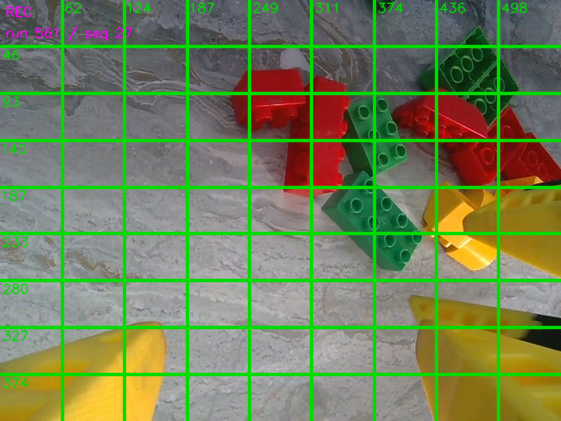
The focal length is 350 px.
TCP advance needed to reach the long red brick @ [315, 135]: 0.120 m.
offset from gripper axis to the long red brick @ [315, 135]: 0.014 m to the right / 0.027 m up.
